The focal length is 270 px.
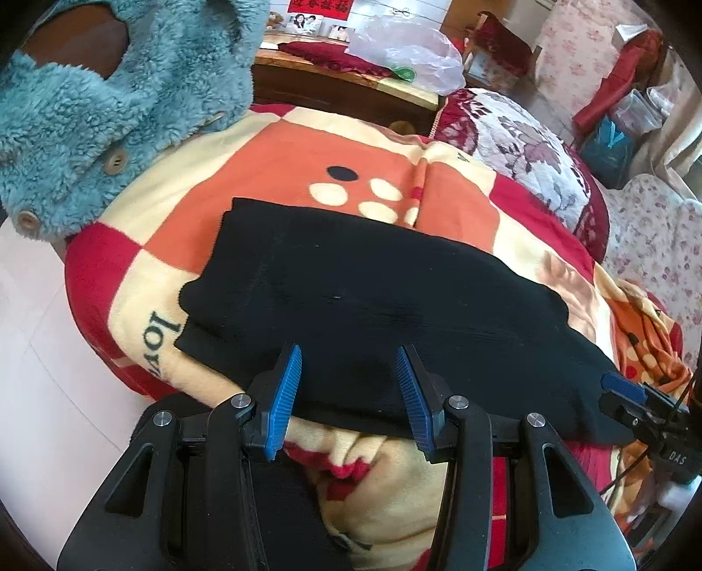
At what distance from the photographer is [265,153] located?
0.838ft

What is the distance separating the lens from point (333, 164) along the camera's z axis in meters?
0.27

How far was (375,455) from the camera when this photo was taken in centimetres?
12.8

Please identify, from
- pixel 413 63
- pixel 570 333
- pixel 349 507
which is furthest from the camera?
pixel 413 63

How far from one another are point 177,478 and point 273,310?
10.0cm

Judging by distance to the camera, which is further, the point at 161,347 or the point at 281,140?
the point at 281,140

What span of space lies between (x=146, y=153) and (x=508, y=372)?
1.132 ft

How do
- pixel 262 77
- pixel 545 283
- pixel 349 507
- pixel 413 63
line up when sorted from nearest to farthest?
pixel 349 507, pixel 545 283, pixel 413 63, pixel 262 77

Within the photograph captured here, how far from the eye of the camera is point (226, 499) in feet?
0.13

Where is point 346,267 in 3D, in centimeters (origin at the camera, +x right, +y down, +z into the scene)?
(0.0, -1.1, 15.6)

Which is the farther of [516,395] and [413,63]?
[413,63]

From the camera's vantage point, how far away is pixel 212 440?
0.191 ft

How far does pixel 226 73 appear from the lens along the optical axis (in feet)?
0.66

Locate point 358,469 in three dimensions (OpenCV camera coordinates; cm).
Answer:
(0.6, 10.3, 12.8)

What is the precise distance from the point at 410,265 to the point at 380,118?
2.155 feet

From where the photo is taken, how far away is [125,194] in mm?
170

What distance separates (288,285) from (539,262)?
309 millimetres

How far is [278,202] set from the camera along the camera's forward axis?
0.735ft

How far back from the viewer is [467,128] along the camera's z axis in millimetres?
435

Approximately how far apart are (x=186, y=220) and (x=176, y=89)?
14.7 cm

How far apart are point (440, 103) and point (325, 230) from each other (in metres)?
0.67

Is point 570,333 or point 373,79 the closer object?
point 570,333

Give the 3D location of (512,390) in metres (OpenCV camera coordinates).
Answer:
(0.108, 0.067, 0.143)
